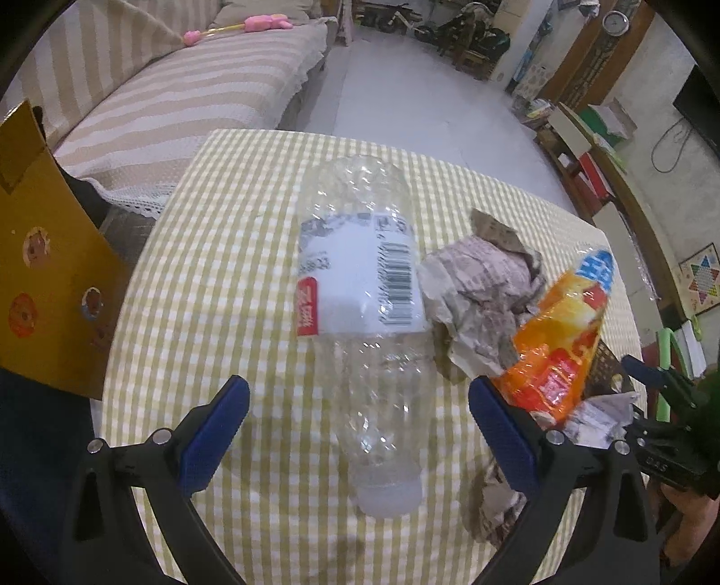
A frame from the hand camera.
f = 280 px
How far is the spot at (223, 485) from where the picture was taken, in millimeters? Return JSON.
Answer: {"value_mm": 104}
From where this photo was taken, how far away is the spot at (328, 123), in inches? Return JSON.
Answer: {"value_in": 37}
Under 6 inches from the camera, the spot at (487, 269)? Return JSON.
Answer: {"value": true}
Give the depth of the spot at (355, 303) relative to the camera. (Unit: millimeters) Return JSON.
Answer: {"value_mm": 104}
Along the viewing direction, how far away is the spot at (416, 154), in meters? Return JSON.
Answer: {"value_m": 0.24}
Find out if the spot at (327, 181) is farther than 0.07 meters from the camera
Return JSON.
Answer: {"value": true}
